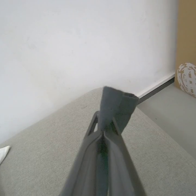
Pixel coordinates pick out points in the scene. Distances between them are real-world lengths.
- How far do you reckon the point at 72,88 is from the point at 45,53?
- Just about 18.3 centimeters.
- what depth is the point at 22,113 at
- Somewhere near 58.0 centimeters.
- Which lies at a shorter distance from the camera: the point at 72,88 or the point at 45,53?
- The point at 45,53 is nearer.
- Say how far the point at 53,130 is from the point at 17,41.
- About 30.7 centimeters, straight-line.
- the depth at the point at 154,21?
- About 60.2 centimeters.
